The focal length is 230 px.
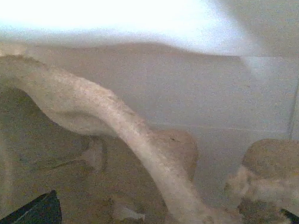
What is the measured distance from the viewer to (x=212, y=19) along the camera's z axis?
124mm

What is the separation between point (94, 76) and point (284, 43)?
10.4 cm

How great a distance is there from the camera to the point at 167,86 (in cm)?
13.3

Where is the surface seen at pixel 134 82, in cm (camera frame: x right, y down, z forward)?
(-0.9, -1.6, 13.3)

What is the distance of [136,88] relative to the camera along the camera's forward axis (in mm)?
134

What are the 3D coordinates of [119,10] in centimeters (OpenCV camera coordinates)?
(-1.6, -5.4, 12.6)

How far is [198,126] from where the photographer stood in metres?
0.137

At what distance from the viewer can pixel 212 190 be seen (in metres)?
0.145

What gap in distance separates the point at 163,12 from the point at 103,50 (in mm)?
38

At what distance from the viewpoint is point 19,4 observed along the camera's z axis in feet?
0.419

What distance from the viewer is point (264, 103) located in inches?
5.18

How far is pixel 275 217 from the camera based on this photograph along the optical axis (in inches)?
2.70

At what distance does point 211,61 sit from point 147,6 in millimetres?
44

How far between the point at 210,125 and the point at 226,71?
32 mm

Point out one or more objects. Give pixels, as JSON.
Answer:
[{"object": "pulp tray", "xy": [134, 176]}]

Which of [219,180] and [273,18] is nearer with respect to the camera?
[273,18]
